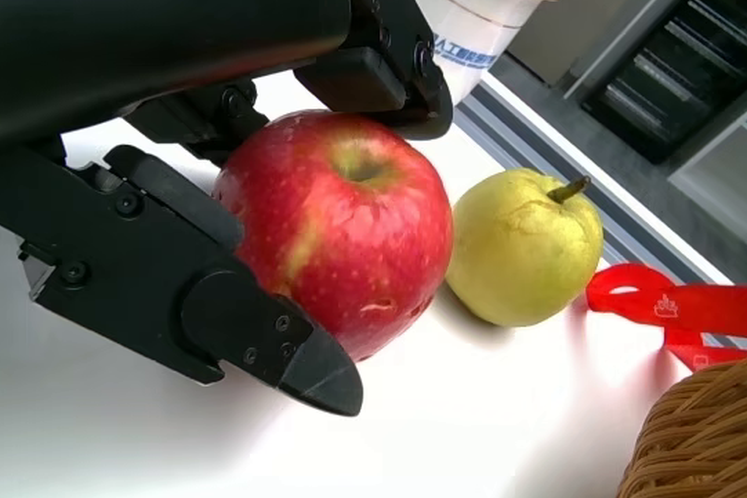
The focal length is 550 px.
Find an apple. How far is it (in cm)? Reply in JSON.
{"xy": [343, 208], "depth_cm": 12.1}
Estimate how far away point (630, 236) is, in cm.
35.7
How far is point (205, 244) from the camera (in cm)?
9.3
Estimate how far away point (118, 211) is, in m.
0.084
